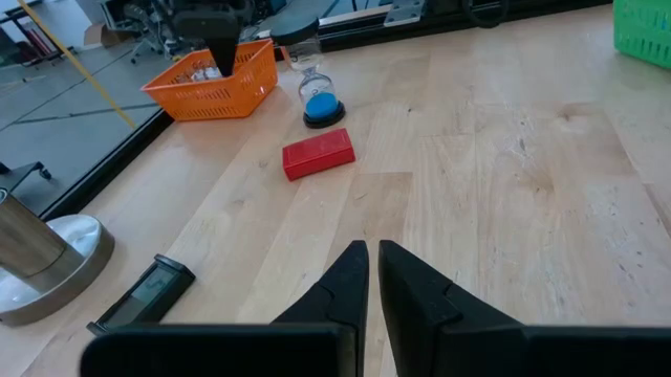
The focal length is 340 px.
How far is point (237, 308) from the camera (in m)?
0.21
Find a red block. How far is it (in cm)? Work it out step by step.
Position in the image: (325, 151)
Opposite edges: (283, 164), (350, 143)
Size in the image = sqrt((350 - 283)^2 + (164 - 143)^2) = 70 px
Real size: about 6.0 cm
Depth = focal length * real size / size in the image = 340 * 6.0 / 70 = 29.1 cm
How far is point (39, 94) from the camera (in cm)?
409.1
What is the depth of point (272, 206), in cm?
28.0
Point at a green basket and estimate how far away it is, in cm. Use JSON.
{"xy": [651, 50], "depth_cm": 27.5}
